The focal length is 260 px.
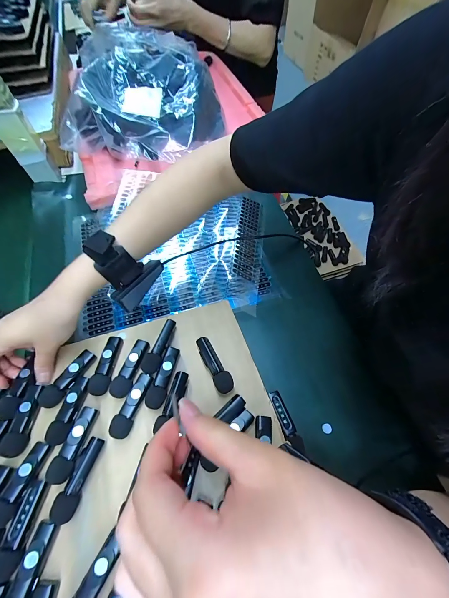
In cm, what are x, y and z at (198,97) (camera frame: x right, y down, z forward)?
(-5.0, -38.5, 49.7)

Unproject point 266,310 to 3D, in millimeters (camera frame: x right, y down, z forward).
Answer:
(58, 15, 356)

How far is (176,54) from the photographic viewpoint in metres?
0.542

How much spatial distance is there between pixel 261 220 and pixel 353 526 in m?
0.398

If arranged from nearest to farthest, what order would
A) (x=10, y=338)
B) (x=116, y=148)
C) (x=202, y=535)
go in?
(x=202, y=535) → (x=10, y=338) → (x=116, y=148)

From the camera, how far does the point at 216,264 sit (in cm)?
38.2

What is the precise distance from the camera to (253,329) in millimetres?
345

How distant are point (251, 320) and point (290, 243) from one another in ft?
0.457

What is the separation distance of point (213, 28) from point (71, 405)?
91.0 cm

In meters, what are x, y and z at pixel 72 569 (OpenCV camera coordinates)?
(-0.121, 0.215, 0.207)

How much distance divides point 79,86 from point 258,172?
0.400m

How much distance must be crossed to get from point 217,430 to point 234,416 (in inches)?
5.80

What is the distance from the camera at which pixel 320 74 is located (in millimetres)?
1951

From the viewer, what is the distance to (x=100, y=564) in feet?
0.657

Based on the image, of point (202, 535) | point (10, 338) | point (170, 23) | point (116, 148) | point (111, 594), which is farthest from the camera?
point (170, 23)

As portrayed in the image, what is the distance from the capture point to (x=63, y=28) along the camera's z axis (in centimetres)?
91.0

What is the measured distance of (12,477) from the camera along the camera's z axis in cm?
22.9

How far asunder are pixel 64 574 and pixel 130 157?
1.766 feet

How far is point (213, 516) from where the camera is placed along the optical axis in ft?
0.280

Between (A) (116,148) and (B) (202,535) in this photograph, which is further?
(A) (116,148)

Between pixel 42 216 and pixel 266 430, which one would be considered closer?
pixel 266 430

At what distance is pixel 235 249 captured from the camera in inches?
14.81

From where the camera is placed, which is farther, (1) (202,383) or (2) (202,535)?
(1) (202,383)
